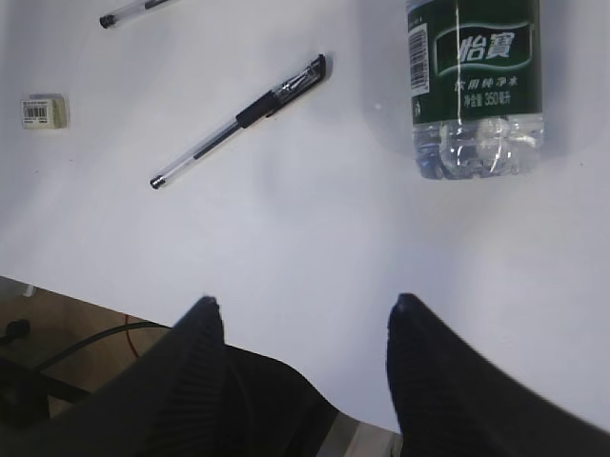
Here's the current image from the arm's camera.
Given the spot at x=315, y=93 and the spot at x=180, y=290, return the one farther from the camera.
(A) the spot at x=180, y=290
(B) the spot at x=315, y=93
Answer: A
What depth would a depth sensor at the camera report for the spot at x=184, y=138?
(A) 17.9 centimetres
(B) 59.6 centimetres
(C) 32.6 centimetres
Answer: C
Camera-to-spot at x=120, y=62 range?
(A) 60.5 centimetres
(B) 33.4 centimetres
(C) 109.6 centimetres
Answer: B
Which lies at a shorter distance from the camera: the spot at x=273, y=93 or the spot at x=141, y=228?
(A) the spot at x=141, y=228
(B) the spot at x=273, y=93
Answer: B
